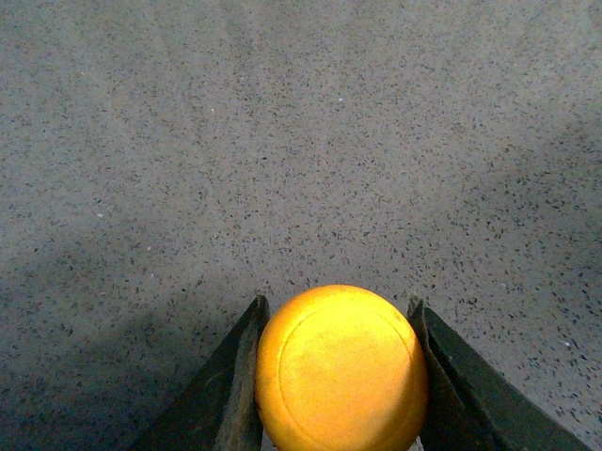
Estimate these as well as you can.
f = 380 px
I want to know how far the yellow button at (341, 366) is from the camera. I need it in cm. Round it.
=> 8cm.
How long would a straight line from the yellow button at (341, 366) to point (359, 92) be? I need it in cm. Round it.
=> 22cm.
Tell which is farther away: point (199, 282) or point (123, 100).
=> Point (123, 100).
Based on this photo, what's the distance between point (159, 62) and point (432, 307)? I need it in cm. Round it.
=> 26cm.
